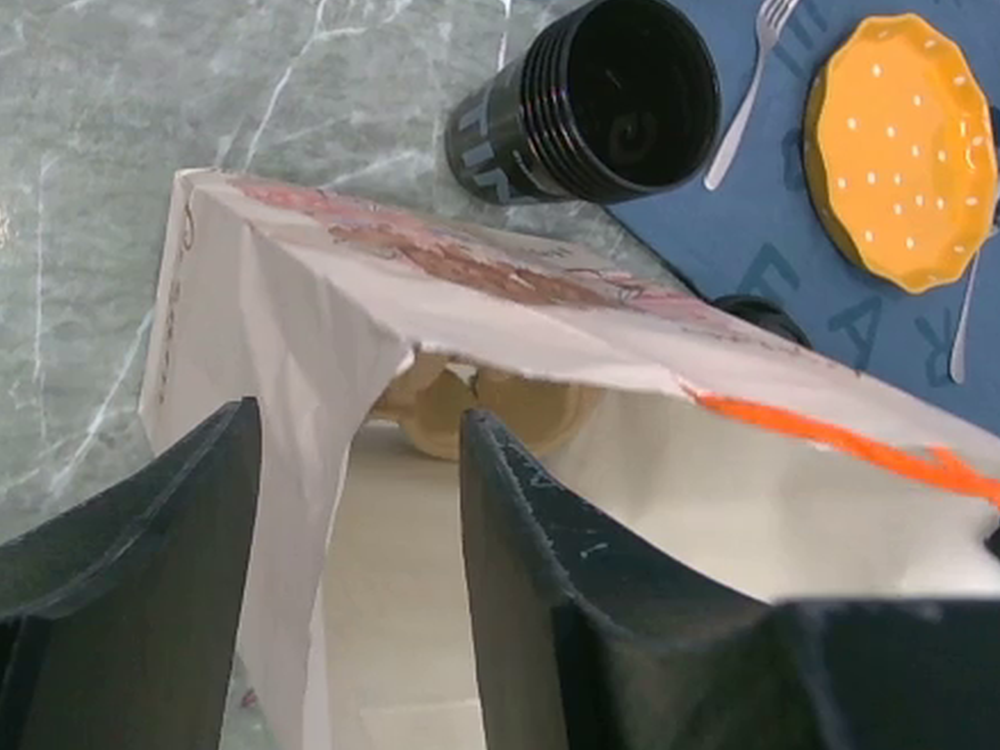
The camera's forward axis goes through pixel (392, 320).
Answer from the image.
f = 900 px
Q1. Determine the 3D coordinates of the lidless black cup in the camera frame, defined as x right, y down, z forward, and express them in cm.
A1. (10.9, -10.9, 44.1)

